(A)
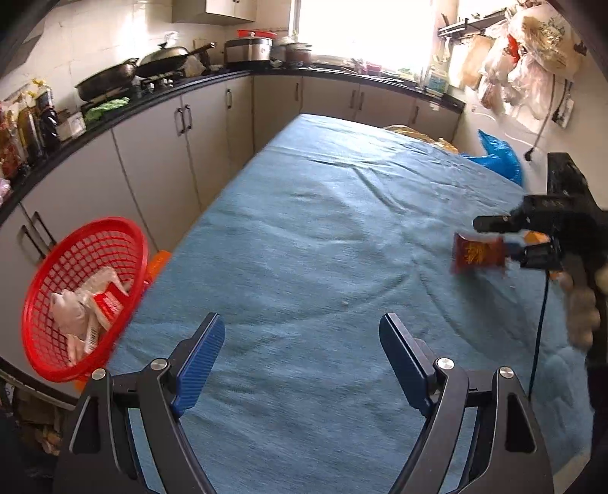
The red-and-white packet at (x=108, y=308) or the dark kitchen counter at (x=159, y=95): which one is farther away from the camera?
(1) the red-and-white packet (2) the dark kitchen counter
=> 2
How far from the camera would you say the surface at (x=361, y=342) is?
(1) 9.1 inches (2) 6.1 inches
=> 2
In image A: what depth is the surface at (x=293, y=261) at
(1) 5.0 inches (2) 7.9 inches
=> 2
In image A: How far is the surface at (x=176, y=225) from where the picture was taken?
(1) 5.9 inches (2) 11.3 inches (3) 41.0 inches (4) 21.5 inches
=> 3
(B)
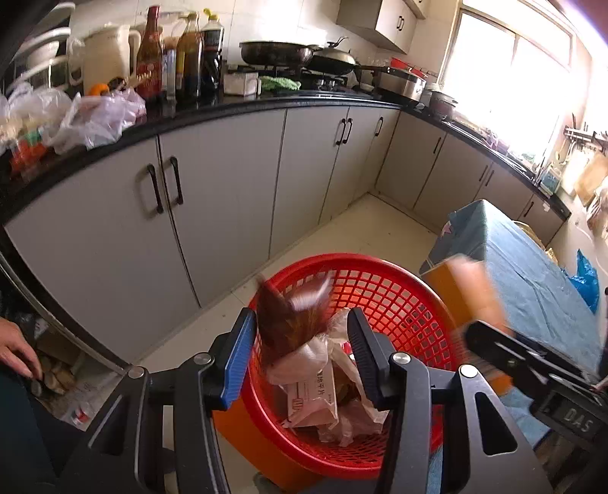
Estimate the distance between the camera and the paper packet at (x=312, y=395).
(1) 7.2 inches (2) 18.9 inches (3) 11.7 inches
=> 1
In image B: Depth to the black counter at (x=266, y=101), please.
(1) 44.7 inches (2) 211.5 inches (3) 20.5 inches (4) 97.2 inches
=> 3
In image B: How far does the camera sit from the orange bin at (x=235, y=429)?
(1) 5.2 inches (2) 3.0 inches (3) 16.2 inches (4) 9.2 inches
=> 4
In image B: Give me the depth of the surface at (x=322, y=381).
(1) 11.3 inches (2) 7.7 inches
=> 2
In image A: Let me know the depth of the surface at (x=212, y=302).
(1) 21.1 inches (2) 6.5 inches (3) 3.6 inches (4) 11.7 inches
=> 2
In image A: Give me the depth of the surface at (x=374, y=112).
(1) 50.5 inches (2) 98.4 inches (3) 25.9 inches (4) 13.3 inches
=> 1
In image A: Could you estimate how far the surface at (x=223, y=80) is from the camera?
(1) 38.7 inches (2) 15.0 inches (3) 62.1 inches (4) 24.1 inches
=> 1
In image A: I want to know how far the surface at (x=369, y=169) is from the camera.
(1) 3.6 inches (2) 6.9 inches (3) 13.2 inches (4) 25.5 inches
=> 3
